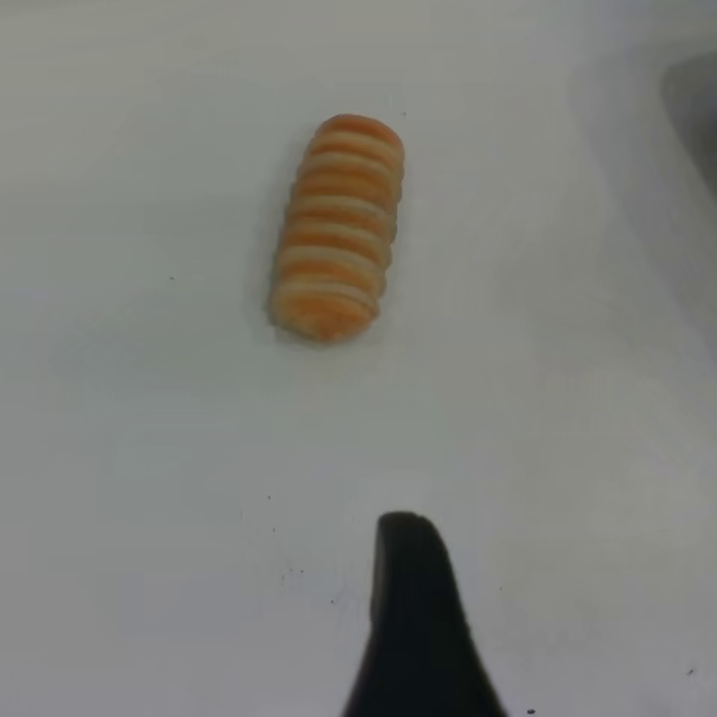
(1) please estimate depth for the bread
A rough figure will do.
Solution: 20 inches
(2) Would you say the bread is wider than 1 inch?
Solution: yes
